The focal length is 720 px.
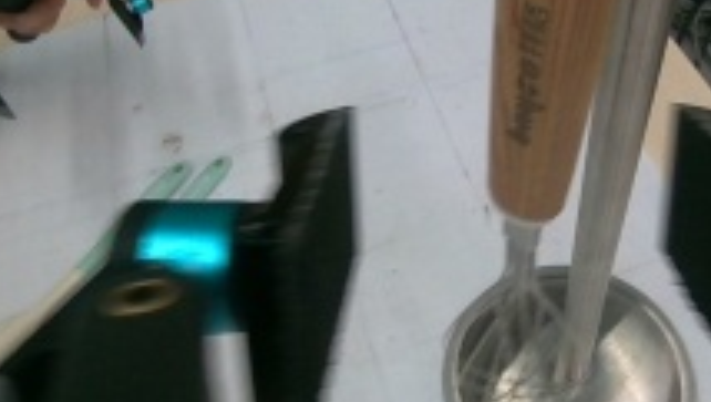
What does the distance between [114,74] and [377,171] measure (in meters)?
0.256

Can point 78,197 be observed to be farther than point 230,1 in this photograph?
No

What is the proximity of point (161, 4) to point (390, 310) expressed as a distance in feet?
1.258

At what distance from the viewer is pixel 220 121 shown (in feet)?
1.925

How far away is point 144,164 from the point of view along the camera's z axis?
22.60 inches

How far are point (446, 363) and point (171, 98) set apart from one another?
32.1 centimetres

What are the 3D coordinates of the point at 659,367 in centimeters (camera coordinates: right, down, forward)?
(17.9, 9.8, 41.6)

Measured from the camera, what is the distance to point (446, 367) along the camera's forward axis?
444mm

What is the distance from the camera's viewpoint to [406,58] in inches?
23.42

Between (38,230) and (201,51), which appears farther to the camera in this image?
(201,51)

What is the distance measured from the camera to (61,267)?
533 mm

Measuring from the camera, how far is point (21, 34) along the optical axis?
0.558 metres

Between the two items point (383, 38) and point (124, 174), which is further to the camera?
point (383, 38)

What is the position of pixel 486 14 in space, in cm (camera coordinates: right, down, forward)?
(11.4, -16.2, 60.9)

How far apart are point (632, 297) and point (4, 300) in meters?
0.417

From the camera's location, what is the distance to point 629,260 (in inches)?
18.21

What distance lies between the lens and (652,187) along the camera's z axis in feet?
1.606

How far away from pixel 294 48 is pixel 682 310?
37.3cm

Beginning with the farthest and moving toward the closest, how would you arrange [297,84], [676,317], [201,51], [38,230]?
[201,51]
[297,84]
[38,230]
[676,317]

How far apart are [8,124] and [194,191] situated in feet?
0.622

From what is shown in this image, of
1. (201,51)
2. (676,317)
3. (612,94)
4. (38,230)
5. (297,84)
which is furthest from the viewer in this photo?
(201,51)

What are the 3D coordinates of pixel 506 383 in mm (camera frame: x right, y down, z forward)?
(90, 107, 429)

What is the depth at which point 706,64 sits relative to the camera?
132.6 cm
